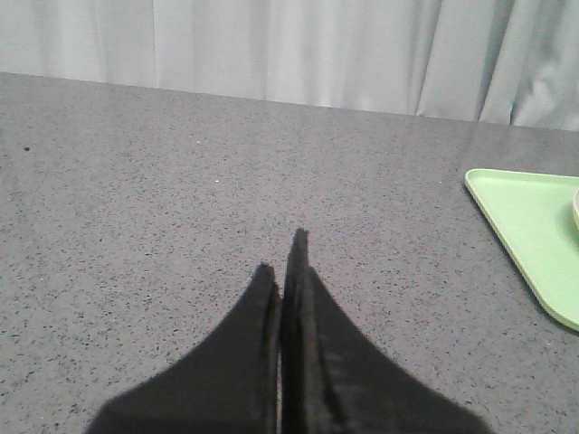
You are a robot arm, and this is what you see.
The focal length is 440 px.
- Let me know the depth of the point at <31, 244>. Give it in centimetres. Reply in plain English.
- The z-distance from the camera to the point at <31, 244> is 40 cm.
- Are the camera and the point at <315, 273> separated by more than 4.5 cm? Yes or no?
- yes
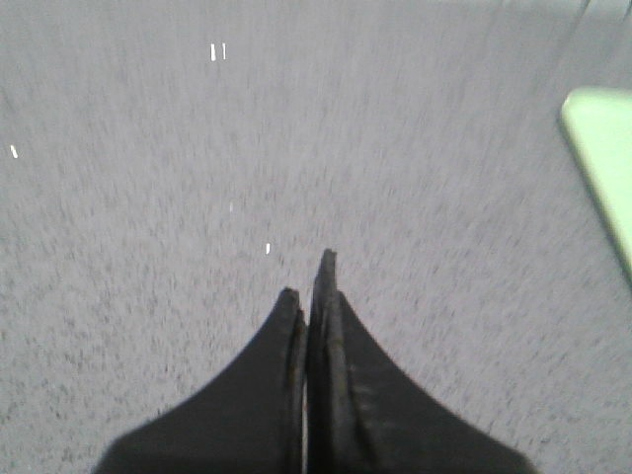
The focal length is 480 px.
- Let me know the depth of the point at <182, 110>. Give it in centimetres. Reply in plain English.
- The z-distance from the camera to the point at <182, 110> is 45 cm.
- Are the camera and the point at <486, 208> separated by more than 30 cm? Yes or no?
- yes
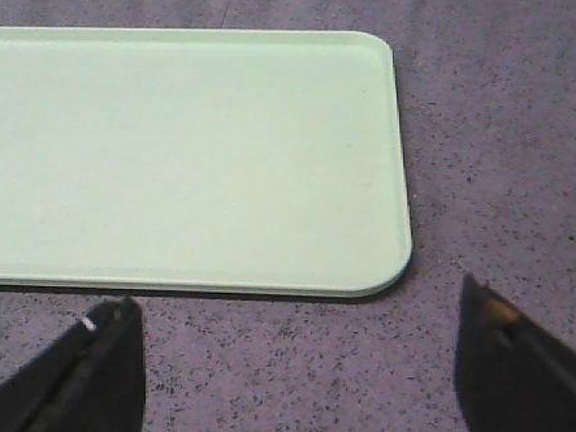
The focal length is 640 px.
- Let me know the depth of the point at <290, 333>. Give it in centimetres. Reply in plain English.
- The z-distance from the camera to the point at <290, 333> is 32 cm.
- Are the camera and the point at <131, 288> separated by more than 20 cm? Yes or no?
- yes
